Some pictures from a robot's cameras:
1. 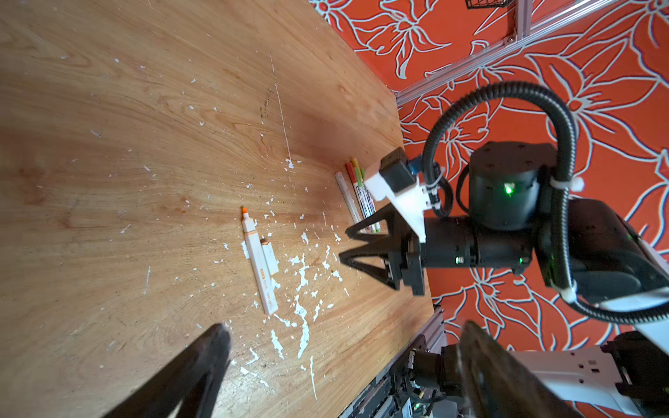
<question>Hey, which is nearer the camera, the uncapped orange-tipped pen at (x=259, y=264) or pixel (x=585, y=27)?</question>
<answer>the uncapped orange-tipped pen at (x=259, y=264)</answer>
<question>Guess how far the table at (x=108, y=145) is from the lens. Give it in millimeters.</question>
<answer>195 millimeters</answer>
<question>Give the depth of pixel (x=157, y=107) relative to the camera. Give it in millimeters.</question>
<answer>230 millimeters</answer>
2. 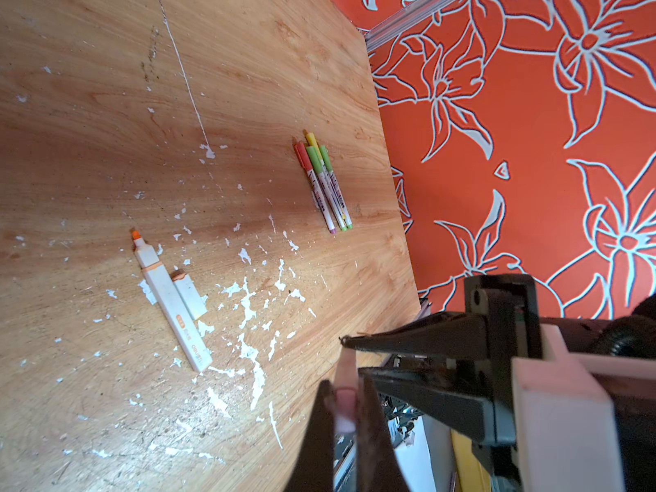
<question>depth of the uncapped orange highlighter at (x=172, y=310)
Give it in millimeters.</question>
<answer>232 millimeters</answer>
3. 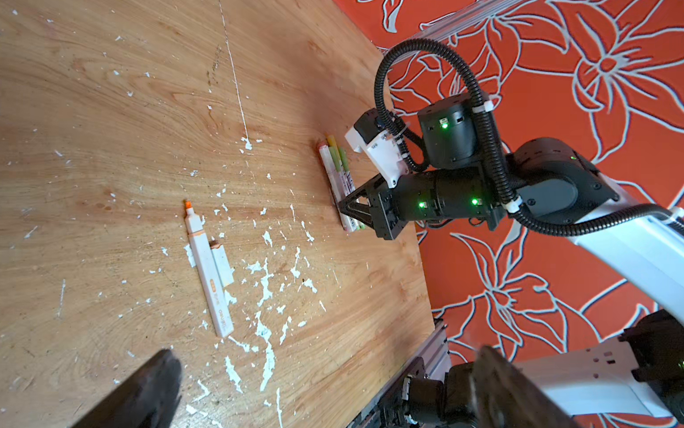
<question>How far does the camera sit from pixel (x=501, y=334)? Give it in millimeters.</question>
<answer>786 millimeters</answer>
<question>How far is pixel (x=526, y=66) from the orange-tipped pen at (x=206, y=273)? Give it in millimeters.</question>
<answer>836 millimeters</answer>
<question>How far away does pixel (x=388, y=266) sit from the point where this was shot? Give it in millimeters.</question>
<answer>619 millimeters</answer>
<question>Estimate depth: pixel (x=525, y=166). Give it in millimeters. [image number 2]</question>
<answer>637 millimeters</answer>
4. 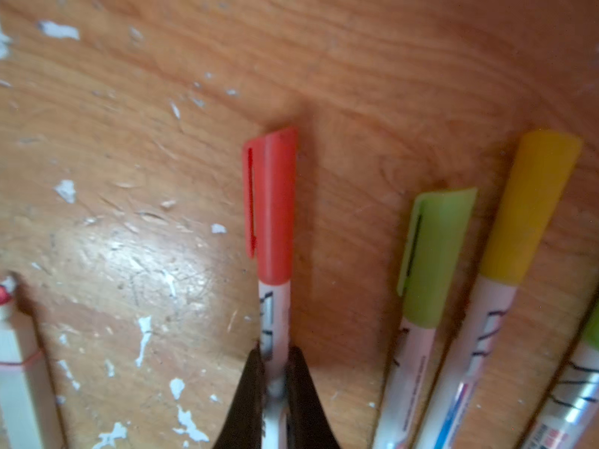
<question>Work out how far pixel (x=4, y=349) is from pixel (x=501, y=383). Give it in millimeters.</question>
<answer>185 millimeters</answer>
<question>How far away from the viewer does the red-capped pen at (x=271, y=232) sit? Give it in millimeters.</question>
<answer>72 millimeters</answer>
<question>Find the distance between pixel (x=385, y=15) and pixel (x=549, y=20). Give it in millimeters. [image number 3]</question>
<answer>383 millimeters</answer>
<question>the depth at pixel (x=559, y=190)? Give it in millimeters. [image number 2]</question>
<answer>609 millimeters</answer>
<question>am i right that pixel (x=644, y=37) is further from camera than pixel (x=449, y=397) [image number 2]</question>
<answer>yep</answer>
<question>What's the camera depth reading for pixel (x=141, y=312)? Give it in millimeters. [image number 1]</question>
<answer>191 millimeters</answer>
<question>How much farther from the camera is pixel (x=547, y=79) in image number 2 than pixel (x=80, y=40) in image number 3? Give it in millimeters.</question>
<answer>376 millimeters</answer>
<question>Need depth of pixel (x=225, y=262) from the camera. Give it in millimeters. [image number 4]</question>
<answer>86 millimeters</answer>
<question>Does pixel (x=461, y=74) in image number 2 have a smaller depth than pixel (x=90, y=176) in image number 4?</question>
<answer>nope</answer>
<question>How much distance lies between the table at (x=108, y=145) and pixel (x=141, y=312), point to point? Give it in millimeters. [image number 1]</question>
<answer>132 millimeters</answer>
